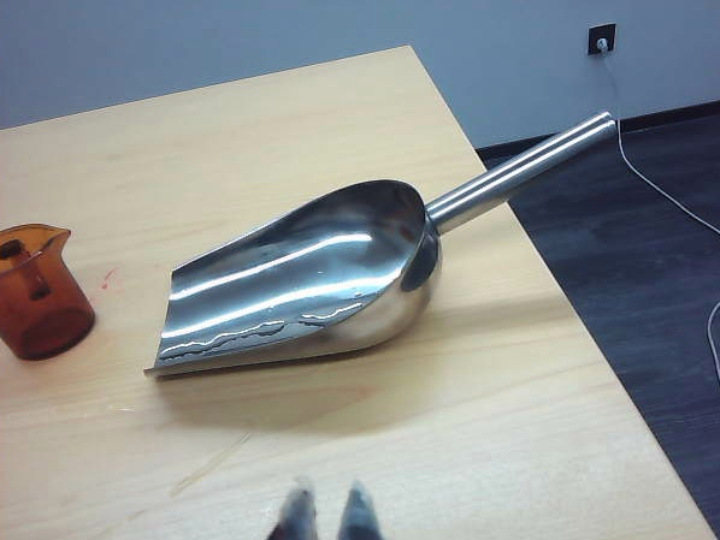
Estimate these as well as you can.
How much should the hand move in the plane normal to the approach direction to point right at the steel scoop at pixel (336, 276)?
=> The in-plane displacement from the gripper axis to the steel scoop at pixel (336, 276) amounts to 2.2 cm to the left and 7.6 cm down.
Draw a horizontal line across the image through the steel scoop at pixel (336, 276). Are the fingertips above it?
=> No.
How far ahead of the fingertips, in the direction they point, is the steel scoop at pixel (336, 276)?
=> The steel scoop at pixel (336, 276) is 20.6 cm ahead.
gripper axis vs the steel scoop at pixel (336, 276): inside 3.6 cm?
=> no
